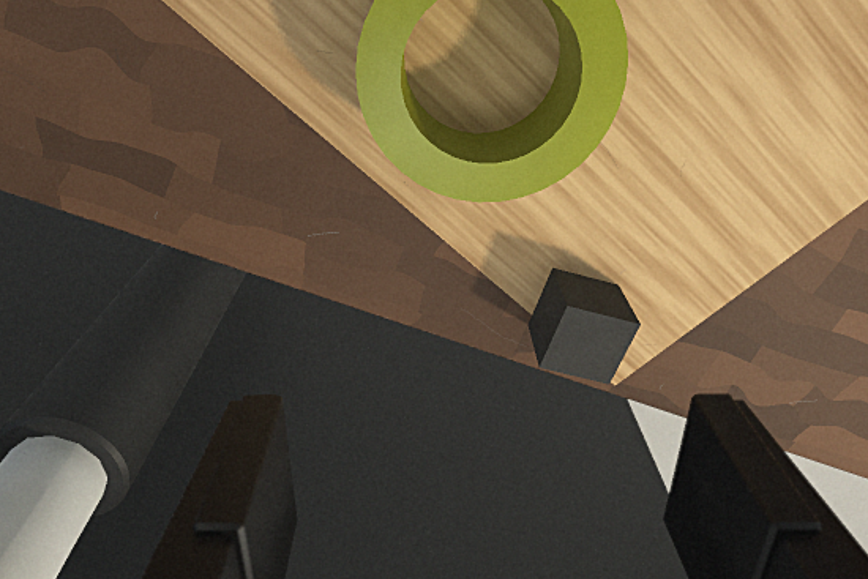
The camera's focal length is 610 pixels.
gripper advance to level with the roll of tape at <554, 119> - 20.2 cm
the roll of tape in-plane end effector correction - 5.2 cm right, 0.2 cm up
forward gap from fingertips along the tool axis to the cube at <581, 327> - 19.6 cm
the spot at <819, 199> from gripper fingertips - 31.7 cm
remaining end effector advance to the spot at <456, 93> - 23.7 cm
